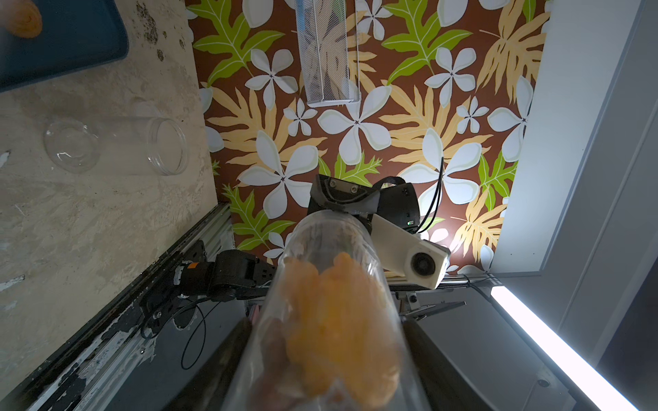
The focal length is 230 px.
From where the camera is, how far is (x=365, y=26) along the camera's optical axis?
606 mm

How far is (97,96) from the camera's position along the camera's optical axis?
30.9 cm

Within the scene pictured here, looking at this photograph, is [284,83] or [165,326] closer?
[165,326]

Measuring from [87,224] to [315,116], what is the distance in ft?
1.750

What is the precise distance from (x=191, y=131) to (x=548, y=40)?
3.195 feet

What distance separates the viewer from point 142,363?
0.369m

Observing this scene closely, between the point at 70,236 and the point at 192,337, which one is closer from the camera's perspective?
the point at 70,236

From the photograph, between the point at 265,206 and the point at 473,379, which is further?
the point at 473,379

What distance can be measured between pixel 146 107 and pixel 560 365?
1011 millimetres

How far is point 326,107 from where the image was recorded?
0.664 meters

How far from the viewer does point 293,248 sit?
0.112 metres

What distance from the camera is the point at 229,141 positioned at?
0.690 metres

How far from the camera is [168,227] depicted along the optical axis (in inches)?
17.72

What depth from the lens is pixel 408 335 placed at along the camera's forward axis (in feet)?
0.276

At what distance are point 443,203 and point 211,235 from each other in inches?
28.17

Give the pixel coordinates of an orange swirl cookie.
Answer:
[23,17]

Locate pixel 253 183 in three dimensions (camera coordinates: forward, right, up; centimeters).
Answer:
(72.9, -23.3, 6.0)

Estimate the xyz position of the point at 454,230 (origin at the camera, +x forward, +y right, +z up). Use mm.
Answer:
(796, 439, -89)

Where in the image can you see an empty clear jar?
(117,146)
